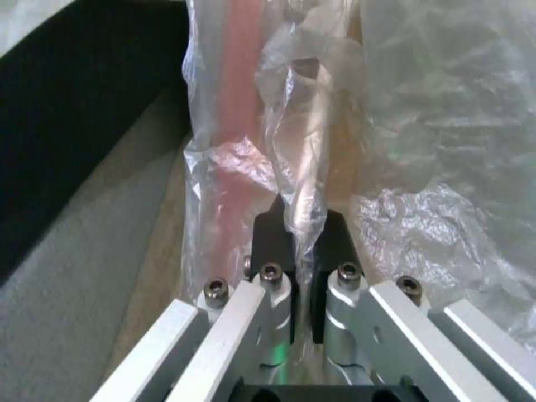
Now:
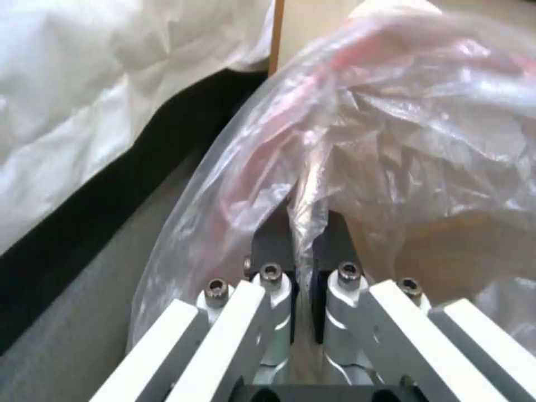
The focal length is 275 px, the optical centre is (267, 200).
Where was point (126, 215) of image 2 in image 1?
[55, 202]
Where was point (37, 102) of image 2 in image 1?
out of view
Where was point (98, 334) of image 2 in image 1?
[56, 347]
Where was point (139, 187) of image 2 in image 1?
[63, 165]
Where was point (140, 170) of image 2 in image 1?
[51, 141]
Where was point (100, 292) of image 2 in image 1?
[45, 299]
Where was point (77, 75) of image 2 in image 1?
out of view
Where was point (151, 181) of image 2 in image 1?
[80, 156]
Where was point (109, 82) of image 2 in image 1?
out of view
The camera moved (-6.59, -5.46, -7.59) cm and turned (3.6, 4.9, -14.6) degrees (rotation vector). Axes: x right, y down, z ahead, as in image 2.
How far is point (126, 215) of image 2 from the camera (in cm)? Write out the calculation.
In image 1: (55, 202)
Lens distortion: small
Corrected for the turn = (55, 202) rotated by (-3.6, -4.9, 14.6) degrees = (21, 159)
Disparity in x = 21 − 126 = -105 px
Pixels from centre = 21 − 267 = -246 px
Depth = (focal length × move right − pixels from centre × move ahead) / disparity = (275 × (-6.59) − (-246) × (-7.59)) / (-105) = (-1812.25 − 1867.14) / (-105) = -3679.39 / (-105) = 35.0 cm
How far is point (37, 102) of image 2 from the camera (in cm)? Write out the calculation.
In image 1: out of view, so can't triangulate
Estimated depth ≈ 15.2 cm
